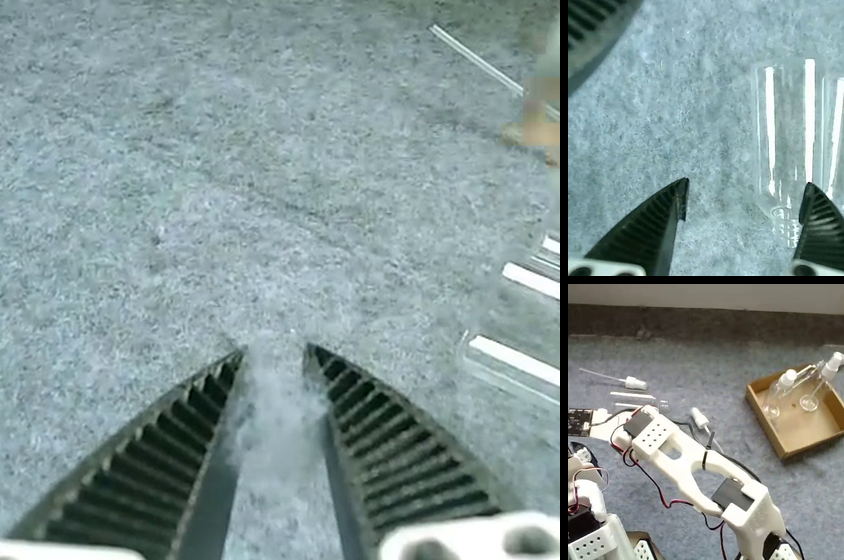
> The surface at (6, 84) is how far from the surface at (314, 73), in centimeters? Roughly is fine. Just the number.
14
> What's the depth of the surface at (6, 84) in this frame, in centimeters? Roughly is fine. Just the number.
29
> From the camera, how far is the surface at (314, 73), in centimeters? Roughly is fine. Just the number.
29
